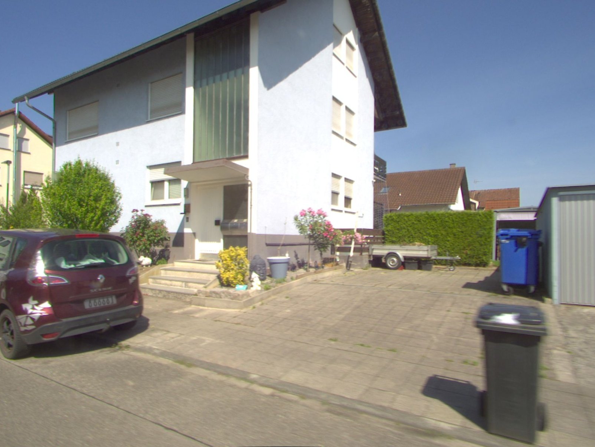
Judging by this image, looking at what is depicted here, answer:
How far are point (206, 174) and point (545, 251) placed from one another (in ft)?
28.5

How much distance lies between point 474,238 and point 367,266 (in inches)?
149

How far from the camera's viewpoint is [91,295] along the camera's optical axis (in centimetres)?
470

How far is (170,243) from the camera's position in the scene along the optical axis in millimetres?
11955

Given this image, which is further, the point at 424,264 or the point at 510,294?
the point at 424,264

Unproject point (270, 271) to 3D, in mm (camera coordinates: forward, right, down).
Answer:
(9989, -756, 1265)

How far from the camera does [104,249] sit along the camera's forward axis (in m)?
5.72

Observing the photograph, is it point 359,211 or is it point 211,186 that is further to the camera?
point 359,211

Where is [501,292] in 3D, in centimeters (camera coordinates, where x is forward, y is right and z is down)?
(798, 433, 142)

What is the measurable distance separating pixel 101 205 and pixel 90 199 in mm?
385

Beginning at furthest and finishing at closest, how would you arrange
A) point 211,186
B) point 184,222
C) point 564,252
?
point 184,222 → point 211,186 → point 564,252

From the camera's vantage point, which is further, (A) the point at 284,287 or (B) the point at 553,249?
(A) the point at 284,287

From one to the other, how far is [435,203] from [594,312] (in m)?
21.4

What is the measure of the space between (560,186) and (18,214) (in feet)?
53.9

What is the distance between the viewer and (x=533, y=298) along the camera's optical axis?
7.33 m

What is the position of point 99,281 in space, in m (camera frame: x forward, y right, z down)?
(4.82, -2.69, 0.76)

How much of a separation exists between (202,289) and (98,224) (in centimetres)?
411

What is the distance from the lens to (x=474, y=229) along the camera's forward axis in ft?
42.3

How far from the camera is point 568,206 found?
6793 millimetres

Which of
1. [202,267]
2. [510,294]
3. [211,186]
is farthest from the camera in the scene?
[211,186]

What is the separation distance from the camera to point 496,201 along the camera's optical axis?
159ft

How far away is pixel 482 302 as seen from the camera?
7.10m

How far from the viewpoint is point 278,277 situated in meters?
8.99
